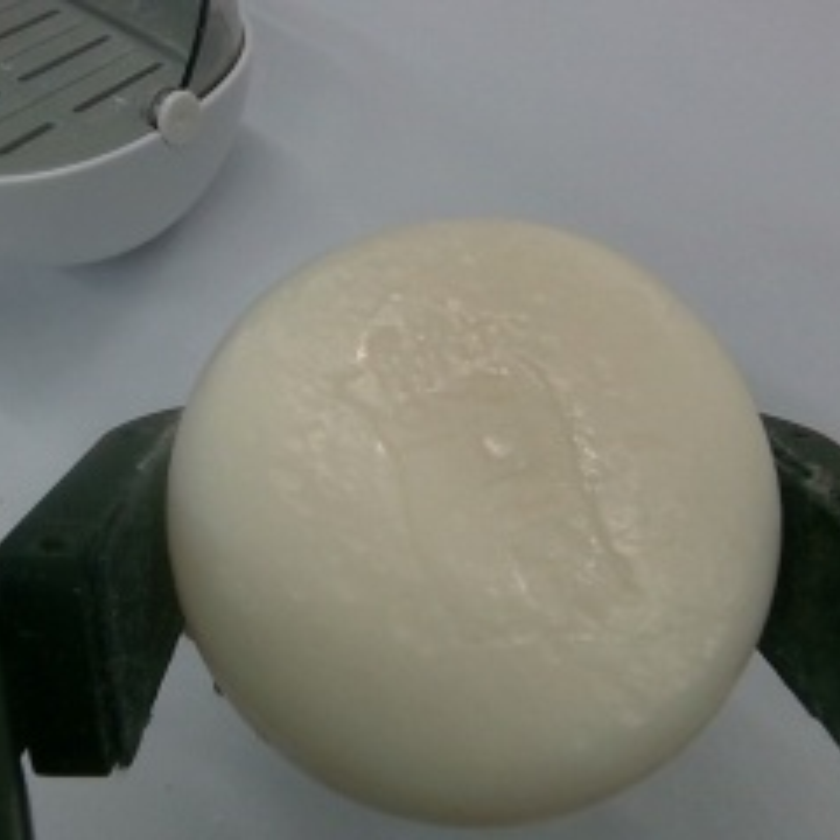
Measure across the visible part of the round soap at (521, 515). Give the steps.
Actual size: about 6.1 cm
Endpoints: (175, 573), (772, 474)
Size in pixels = sqrt((772 - 175)^2 + (573 - 474)^2) = 605 px
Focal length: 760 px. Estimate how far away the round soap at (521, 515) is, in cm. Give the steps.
Distance = focal length * actual size / size in pixels = 760 * 6.1 / 605 = 7.7 cm
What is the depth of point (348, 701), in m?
0.069
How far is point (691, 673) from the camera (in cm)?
6.8
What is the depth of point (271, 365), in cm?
7.8
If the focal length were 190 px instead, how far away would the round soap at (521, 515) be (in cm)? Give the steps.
Distance = focal length * actual size / size in pixels = 190 * 6.1 / 605 = 1.9 cm
